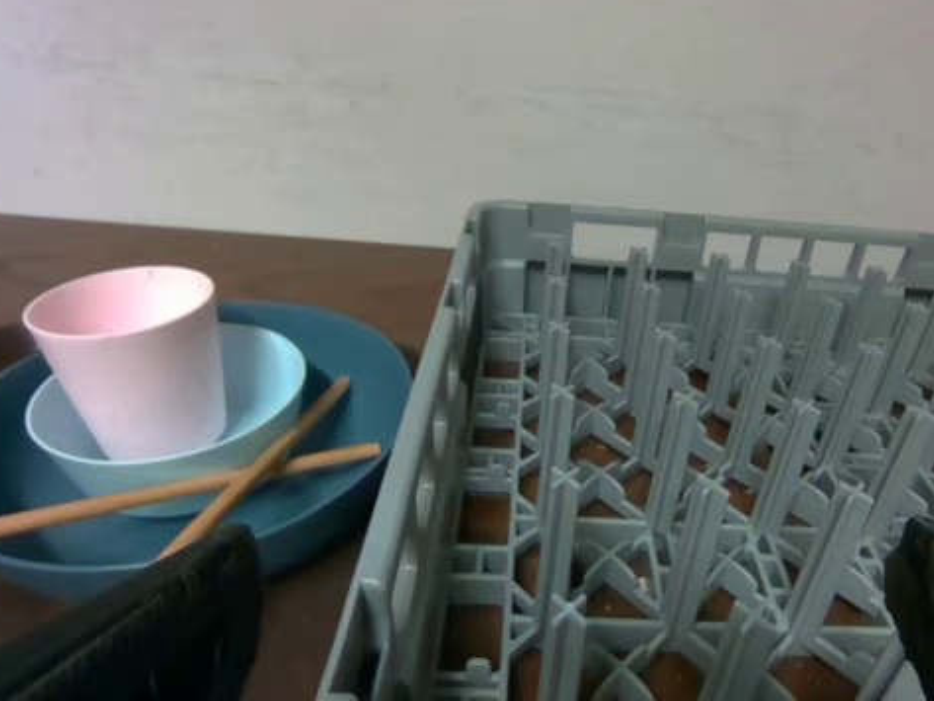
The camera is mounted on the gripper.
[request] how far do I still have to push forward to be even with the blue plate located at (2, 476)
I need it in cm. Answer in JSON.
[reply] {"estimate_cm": 16.1}
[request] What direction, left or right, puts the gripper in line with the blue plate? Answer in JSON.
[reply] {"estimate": "left"}
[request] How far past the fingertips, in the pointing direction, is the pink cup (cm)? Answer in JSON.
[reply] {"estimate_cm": 18.3}
